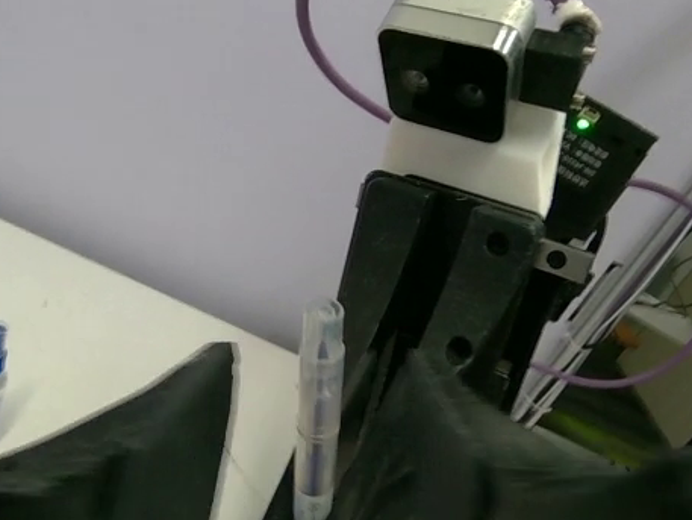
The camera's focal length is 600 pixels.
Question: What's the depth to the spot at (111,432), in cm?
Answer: 8.7 cm.

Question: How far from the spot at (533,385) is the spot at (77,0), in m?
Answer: 0.767 m.

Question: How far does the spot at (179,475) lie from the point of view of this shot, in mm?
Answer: 101 mm.

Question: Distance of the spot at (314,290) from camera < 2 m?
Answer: Yep.

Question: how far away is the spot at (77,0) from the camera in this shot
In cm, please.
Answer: 70.7 cm.

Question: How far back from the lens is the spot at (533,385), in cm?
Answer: 83.9 cm.

